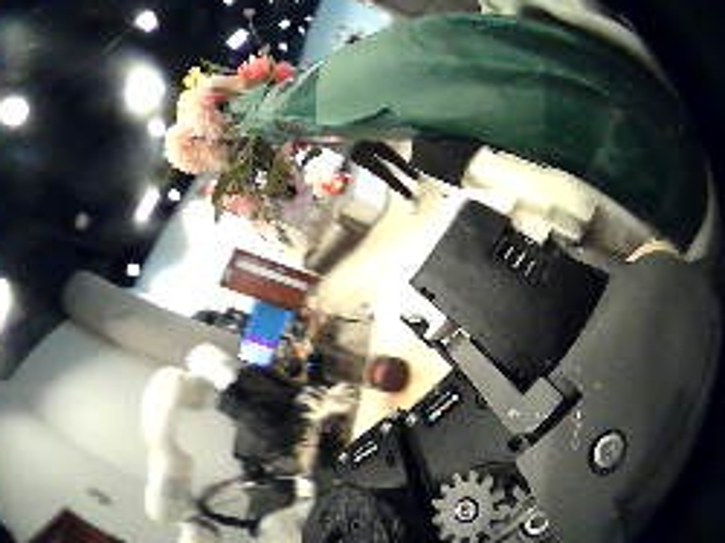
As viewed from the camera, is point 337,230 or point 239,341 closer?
point 239,341

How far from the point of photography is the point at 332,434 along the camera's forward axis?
6.344ft

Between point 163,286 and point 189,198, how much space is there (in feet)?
6.845

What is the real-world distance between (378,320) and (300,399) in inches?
27.21

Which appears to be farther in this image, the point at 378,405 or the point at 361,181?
the point at 361,181

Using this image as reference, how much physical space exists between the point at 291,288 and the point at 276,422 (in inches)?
169.69

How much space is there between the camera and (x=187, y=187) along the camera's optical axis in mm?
3848

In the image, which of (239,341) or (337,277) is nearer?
(239,341)

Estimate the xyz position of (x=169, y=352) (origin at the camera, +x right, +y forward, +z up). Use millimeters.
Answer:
(-2052, 1698, -880)

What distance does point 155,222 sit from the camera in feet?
10.629

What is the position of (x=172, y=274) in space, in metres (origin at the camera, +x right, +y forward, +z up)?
(-3.554, 3.185, -0.016)

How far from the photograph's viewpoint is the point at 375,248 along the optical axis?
296.7cm

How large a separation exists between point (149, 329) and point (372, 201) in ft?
10.733

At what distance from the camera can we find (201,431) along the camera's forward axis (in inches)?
55.69

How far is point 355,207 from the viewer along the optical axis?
3054 mm

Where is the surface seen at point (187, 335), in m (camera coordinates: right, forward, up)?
(-1.923, 1.884, -0.707)

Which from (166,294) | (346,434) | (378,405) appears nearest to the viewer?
(378,405)

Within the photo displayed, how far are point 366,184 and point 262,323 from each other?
2.395m

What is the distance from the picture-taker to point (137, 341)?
1534 millimetres

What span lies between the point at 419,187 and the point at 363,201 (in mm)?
806

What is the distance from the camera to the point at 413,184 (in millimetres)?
2652

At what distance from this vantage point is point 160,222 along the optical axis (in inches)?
131.88

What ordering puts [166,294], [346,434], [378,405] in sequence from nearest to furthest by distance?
[378,405], [346,434], [166,294]
